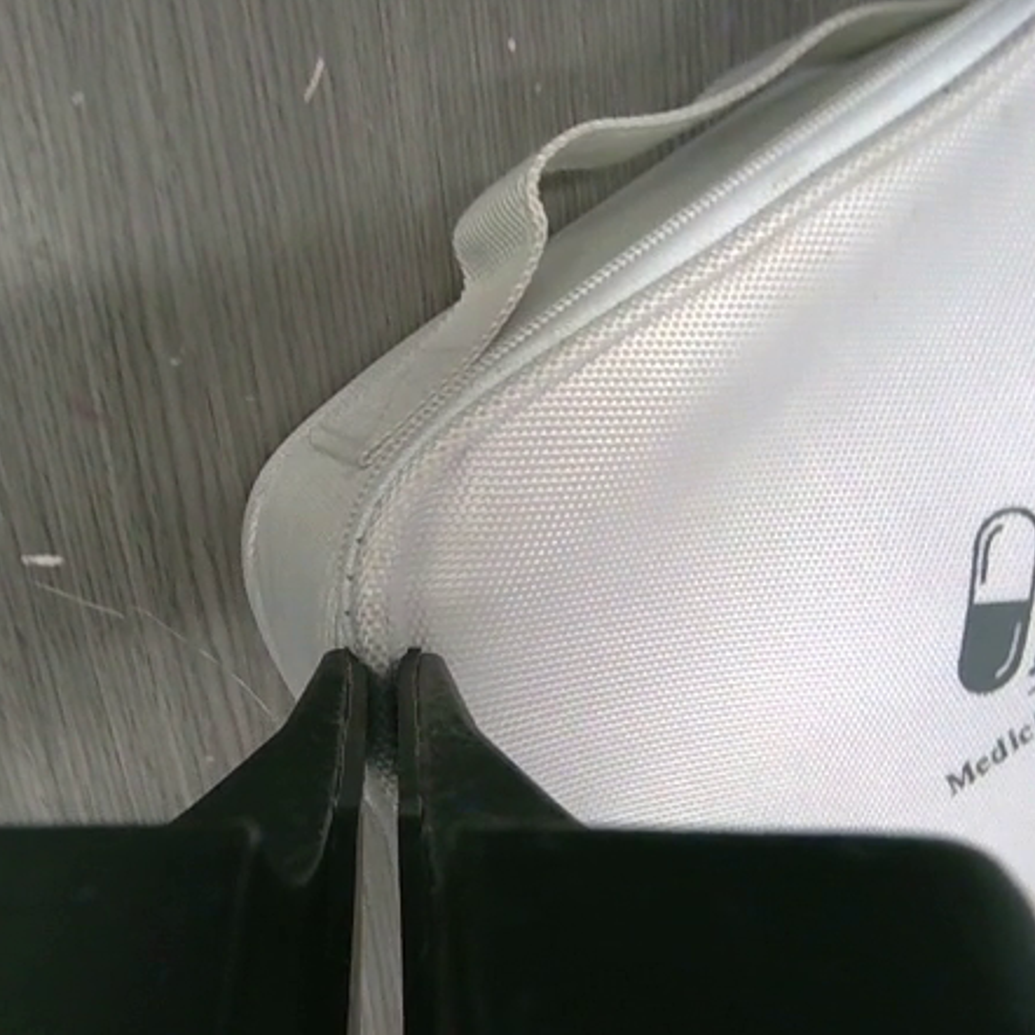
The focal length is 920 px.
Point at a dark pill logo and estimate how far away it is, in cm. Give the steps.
Pixel: (1001, 602)
Opposite edges: (988, 691), (1014, 506)
Size in pixels = √((1014 − 988)² + (691 − 506)²) = 187 px
True size ≈ 4.1 cm
Distance from the camera = focal length × true size ÷ size in pixels = 920 × 4.1 ÷ 187 = 20.2 cm
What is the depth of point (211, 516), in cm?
22.0
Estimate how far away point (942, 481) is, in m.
0.181
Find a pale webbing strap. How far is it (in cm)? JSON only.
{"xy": [574, 165], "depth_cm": 22.7}
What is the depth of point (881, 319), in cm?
16.5
